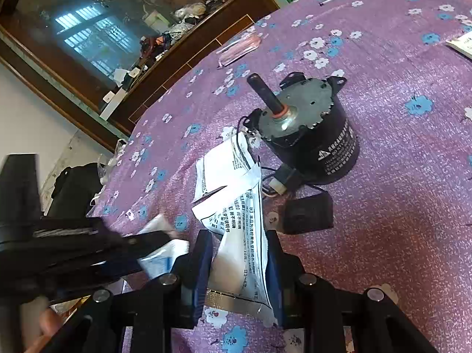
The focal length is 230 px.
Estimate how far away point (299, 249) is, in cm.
13.5
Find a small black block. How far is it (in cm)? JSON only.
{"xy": [307, 213], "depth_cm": 13.8}
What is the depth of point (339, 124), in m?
0.122
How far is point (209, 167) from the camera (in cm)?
24.1
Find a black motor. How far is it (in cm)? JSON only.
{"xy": [309, 134], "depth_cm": 12.0}
